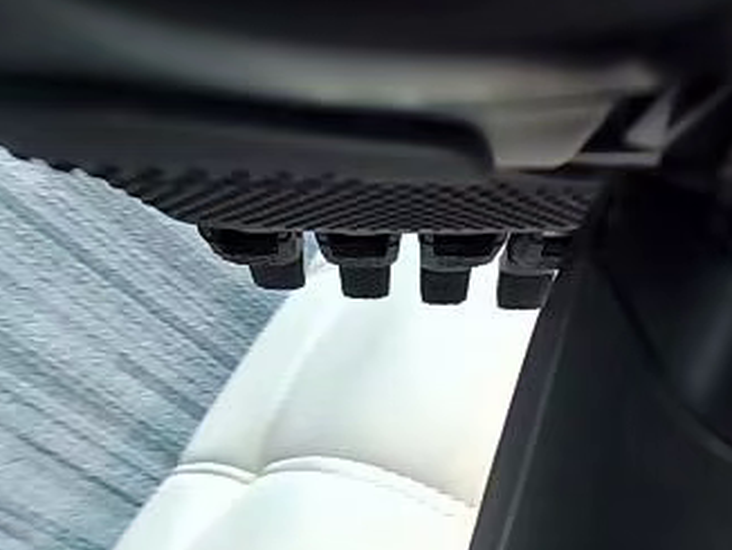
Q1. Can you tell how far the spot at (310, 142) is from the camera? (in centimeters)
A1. 6.0 cm

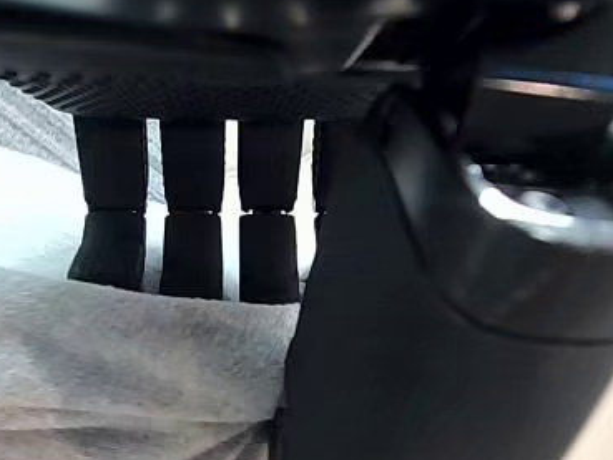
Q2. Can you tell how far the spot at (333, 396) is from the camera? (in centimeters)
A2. 6.1 cm

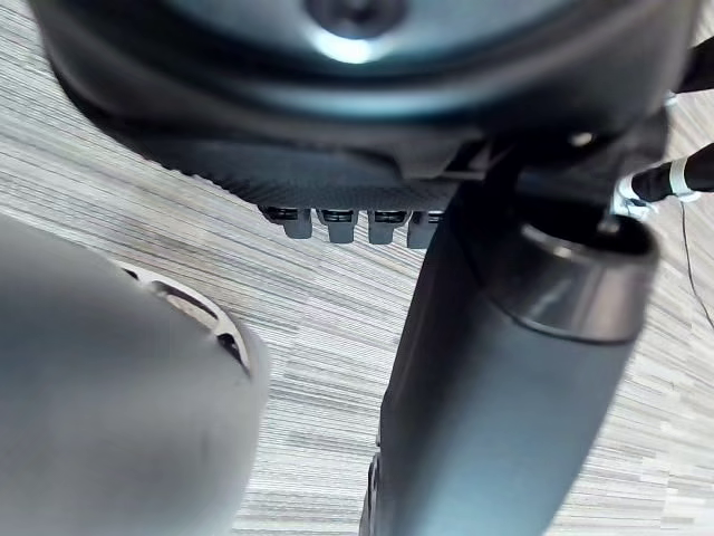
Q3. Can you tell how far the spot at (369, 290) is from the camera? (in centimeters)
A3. 61.9 cm

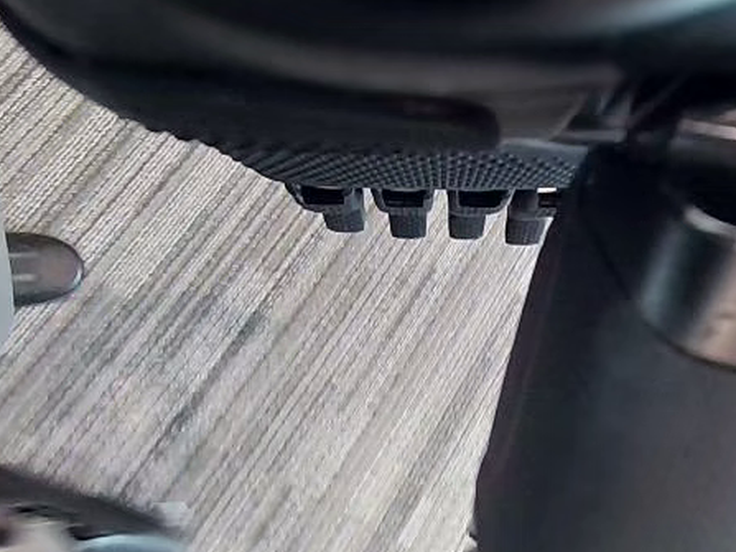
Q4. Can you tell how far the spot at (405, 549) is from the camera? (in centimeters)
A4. 60.7 cm

